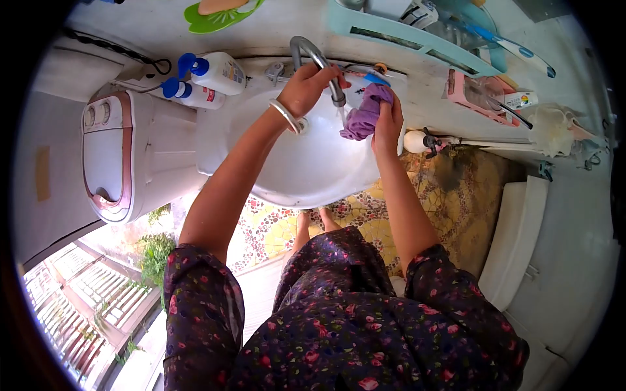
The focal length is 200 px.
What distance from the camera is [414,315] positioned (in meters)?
0.21

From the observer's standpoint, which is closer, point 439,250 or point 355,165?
point 439,250

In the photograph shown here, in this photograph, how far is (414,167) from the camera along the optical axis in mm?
1372

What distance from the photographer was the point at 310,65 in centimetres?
24.4

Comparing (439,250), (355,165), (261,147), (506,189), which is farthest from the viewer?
(506,189)

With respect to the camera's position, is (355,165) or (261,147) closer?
(261,147)

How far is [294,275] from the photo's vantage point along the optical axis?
0.67 m

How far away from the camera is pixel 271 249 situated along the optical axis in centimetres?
139.6

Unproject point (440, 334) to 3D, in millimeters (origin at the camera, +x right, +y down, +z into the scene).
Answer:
(142, 166, 161)

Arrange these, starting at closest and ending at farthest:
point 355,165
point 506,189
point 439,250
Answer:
point 439,250
point 355,165
point 506,189

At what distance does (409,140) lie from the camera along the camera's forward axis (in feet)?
3.94

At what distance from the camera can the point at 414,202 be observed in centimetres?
34.9

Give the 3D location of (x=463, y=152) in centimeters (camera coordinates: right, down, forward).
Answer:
(123.4, -35.8, 138.1)

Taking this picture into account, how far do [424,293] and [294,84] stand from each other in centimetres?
36.6

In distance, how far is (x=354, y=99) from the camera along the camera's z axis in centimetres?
48.5

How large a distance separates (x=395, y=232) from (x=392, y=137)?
0.18 meters

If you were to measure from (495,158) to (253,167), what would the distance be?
7.142 ft

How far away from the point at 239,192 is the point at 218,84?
0.27 m

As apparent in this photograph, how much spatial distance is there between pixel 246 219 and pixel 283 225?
25.8 centimetres

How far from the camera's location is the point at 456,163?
55.69 inches

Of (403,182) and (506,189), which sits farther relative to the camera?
(506,189)

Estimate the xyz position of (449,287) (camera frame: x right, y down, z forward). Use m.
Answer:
(0.192, 0.140, 0.229)

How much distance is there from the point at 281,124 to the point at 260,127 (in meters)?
0.03
